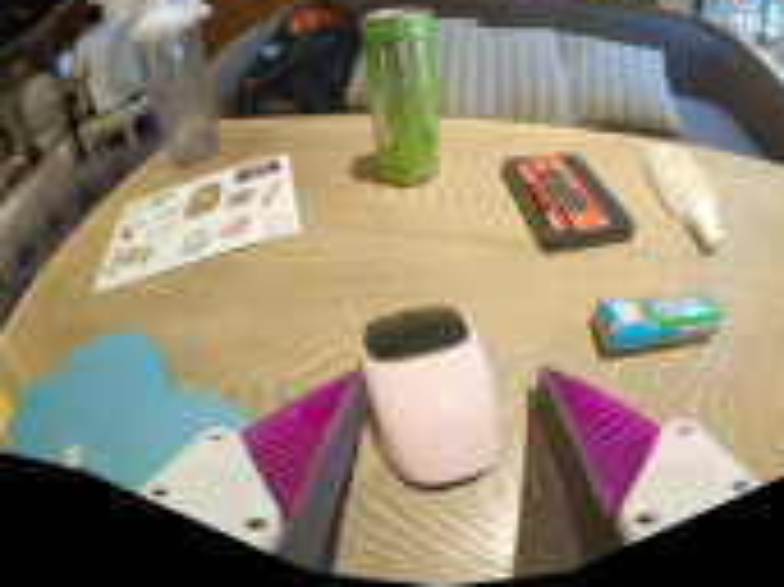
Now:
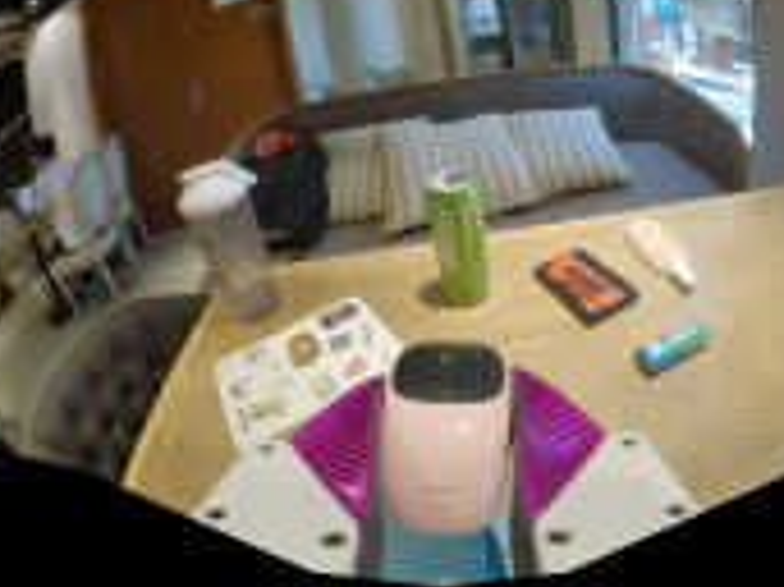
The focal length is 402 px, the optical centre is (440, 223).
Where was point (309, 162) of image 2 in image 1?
[340, 43]
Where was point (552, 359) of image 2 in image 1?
[470, 280]
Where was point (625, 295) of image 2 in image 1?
[615, 225]
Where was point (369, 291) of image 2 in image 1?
[302, 151]
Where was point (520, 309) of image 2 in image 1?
[463, 205]
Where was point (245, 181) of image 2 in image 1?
[195, 13]
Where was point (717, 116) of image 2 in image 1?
out of view
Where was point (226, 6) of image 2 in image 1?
out of view
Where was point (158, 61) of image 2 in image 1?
out of view
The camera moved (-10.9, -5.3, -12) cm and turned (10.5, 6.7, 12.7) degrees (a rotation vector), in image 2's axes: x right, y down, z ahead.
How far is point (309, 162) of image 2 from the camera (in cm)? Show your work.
Match in image 1: (340, 43)
Lens distortion: too large to triangulate
Estimated depth ≈ 134.8 cm
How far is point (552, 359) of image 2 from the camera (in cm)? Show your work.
Match in image 1: (470, 280)
Lens distortion: too large to triangulate
Estimated depth ≈ 37.6 cm
